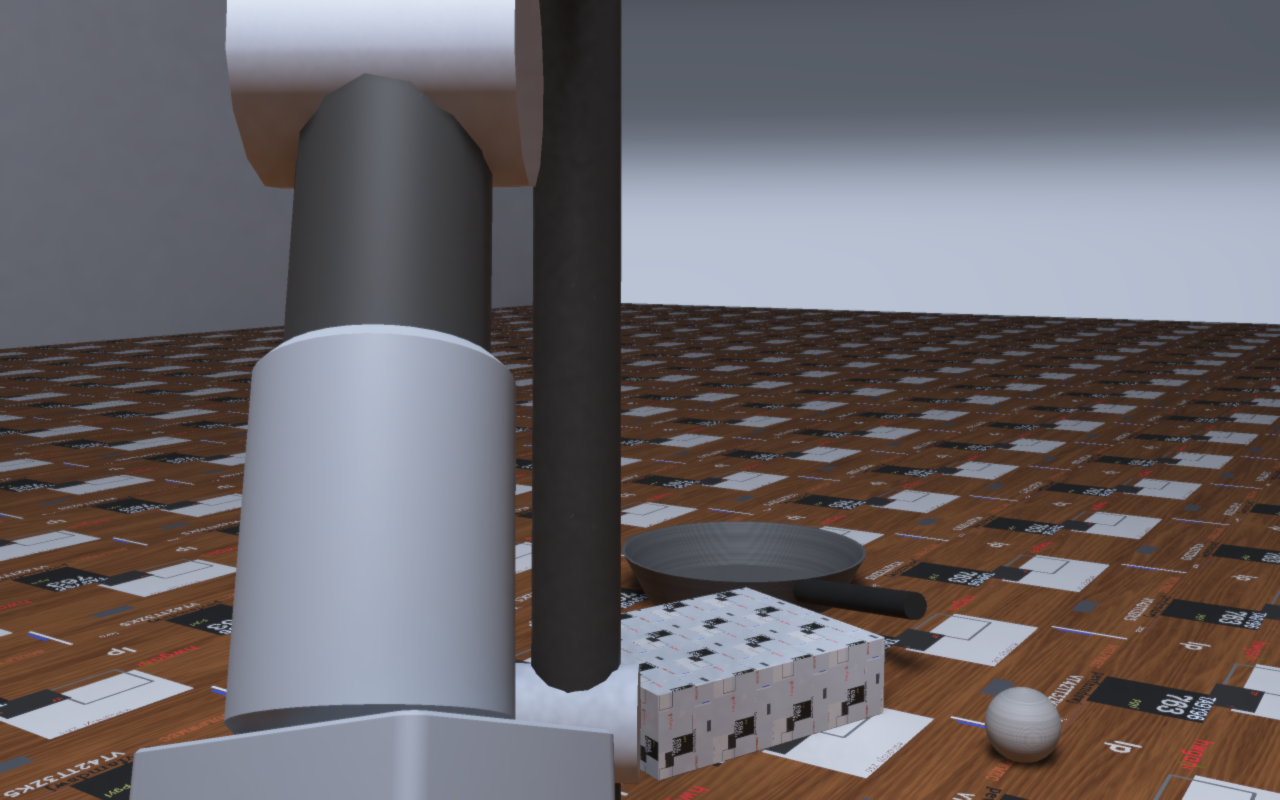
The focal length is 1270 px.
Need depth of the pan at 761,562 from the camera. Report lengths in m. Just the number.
1.35
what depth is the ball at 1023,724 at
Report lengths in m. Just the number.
0.83
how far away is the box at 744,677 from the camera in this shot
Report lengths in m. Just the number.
0.86
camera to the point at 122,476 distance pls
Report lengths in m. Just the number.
1.88
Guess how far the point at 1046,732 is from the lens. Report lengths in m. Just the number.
0.83
